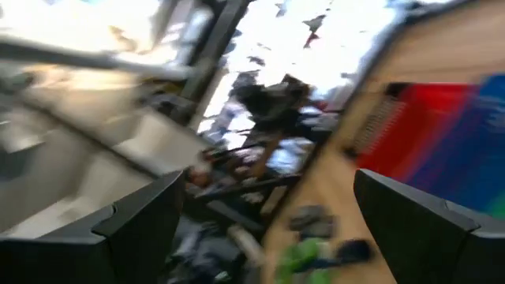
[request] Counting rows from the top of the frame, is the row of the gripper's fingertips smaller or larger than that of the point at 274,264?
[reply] The row number is smaller for the gripper's fingertips.
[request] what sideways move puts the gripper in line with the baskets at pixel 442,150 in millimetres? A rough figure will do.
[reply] Around 196 mm right.
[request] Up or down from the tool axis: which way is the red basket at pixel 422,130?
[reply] Move the gripper down.
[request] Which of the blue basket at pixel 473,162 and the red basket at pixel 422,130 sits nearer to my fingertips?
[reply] The nearer one: the blue basket.
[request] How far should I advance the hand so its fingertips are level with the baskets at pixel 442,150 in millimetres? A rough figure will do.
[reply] 161 mm.
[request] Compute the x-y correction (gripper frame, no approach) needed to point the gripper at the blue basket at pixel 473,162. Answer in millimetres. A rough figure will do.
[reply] Move 226 mm right and 59 mm down.
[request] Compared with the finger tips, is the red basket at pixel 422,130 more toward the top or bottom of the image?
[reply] The red basket at pixel 422,130 is nearer the top of the image than the finger tips.
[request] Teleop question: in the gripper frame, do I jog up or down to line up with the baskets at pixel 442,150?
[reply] It's down.
